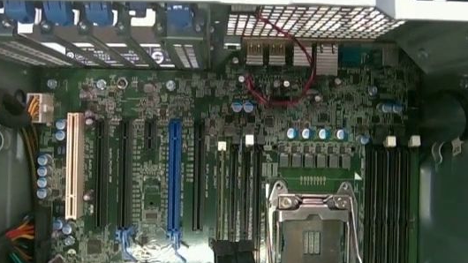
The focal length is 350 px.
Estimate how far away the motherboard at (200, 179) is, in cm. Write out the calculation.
True size ≈ 31.4 cm
Opposite edges: (38, 185), (414, 172)
Size in pixels = √((414 − 38)² + (185 − 172)²) = 376 px
Depth = focal length × true size / size in pixels = 350 × 31.4 / 376 = 29.2 cm
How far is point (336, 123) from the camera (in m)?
0.294
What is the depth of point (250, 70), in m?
0.292
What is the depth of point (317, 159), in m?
0.287
